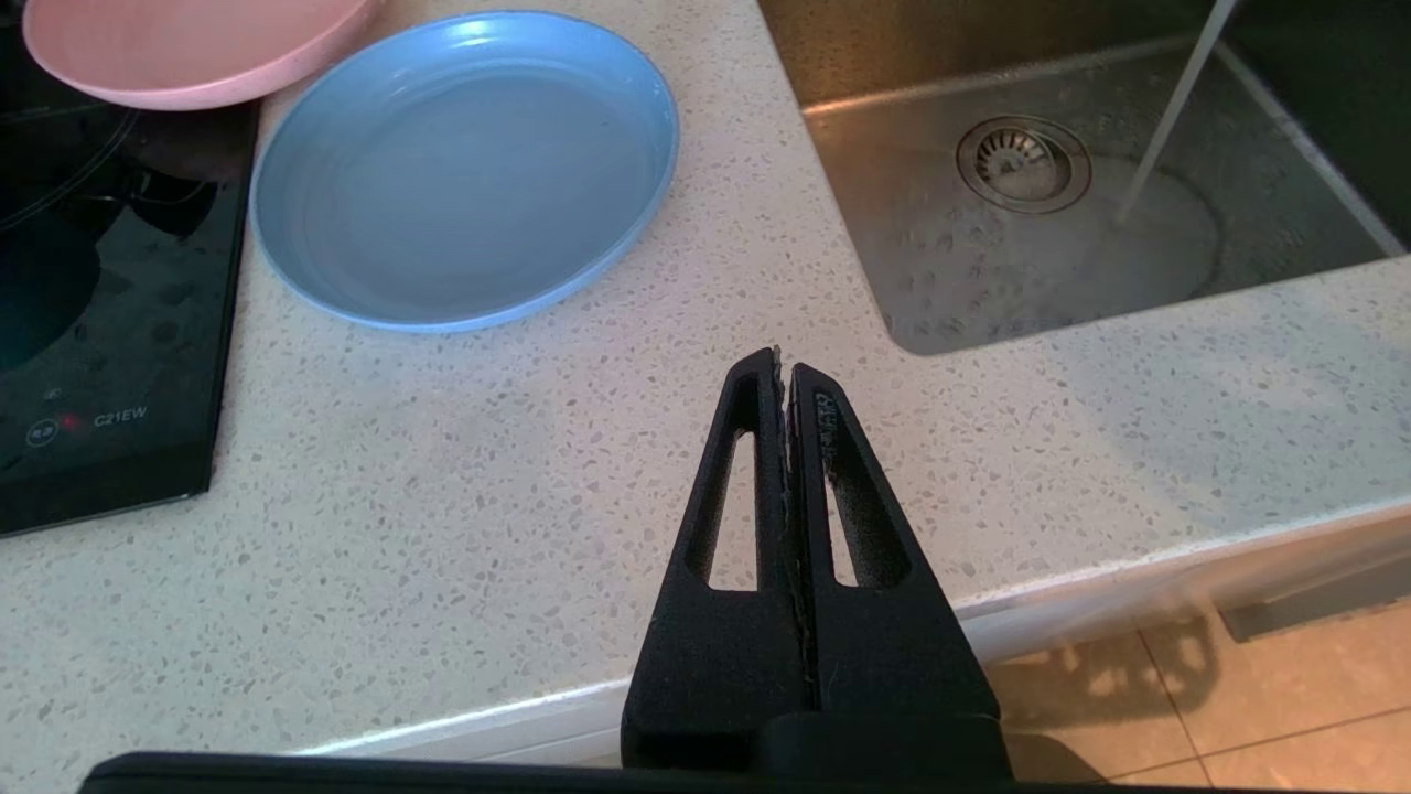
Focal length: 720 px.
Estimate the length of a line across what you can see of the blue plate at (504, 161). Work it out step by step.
Physical size ~ 20.7 cm
Endpoints: (254, 233), (676, 112)
Size in the image = sqrt((676 - 254)**2 + (233 - 112)**2) = 439 px
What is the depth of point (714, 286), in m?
0.32
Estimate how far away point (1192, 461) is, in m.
0.27
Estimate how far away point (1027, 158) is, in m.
0.61
